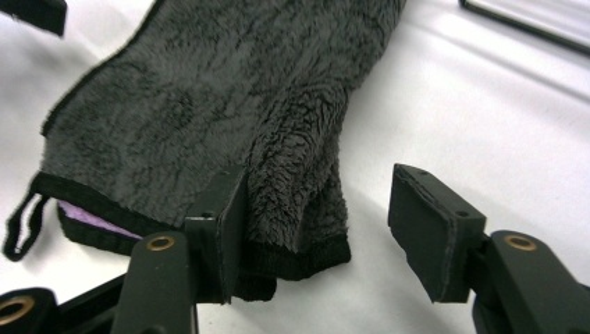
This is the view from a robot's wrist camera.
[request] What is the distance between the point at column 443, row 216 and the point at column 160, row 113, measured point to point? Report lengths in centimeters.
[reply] 12.2 centimeters
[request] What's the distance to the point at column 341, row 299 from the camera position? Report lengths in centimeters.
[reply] 11.0 centimeters
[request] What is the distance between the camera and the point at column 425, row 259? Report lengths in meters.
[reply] 0.076 meters
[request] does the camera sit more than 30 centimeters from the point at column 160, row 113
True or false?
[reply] False
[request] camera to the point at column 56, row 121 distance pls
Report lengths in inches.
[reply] 5.2 inches
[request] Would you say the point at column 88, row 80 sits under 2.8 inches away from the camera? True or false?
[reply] False
